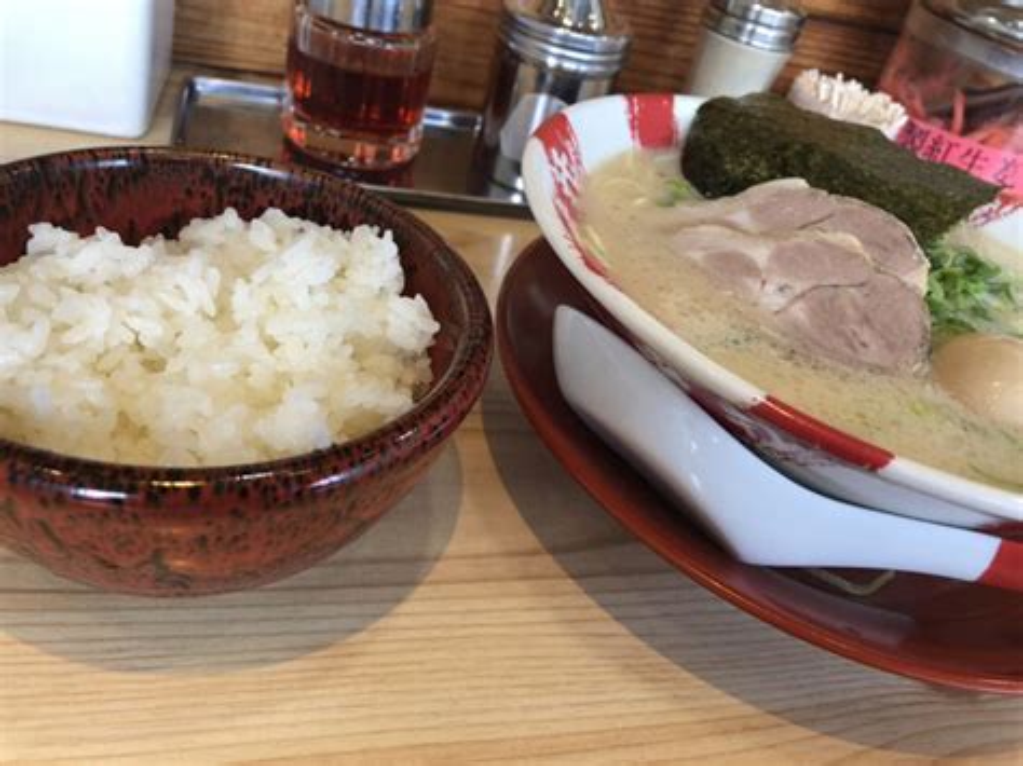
Who is nearer to the camera, the spot at (942, 439) or the nori seaweed sheet?
That would be the spot at (942, 439).
Let me know whether the sliced chashu pork at (816, 270) is farther from the camera than 80 centimetres.
no
Give me the depth of the pork slice at (814, 216).
Roughly 44.0 centimetres.
Let me know whether the spot at (942, 346) is farther from the camera than 60 centimetres.
no
Distance of the spot at (55, 208) from the lens?
Approximately 37.9 centimetres.
